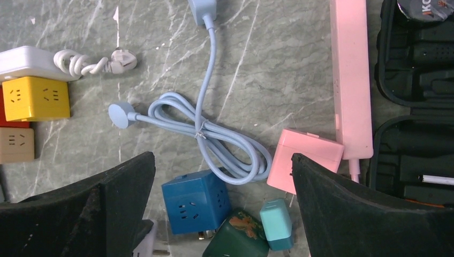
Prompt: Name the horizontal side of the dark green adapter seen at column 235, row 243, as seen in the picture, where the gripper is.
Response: Left

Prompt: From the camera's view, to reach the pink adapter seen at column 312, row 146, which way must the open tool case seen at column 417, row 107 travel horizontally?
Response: Left

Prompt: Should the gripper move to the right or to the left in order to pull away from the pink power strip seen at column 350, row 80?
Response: Left

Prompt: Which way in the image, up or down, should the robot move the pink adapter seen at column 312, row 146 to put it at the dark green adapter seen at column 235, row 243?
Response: Down

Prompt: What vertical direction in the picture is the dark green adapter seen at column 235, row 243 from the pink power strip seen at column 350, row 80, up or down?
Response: Down

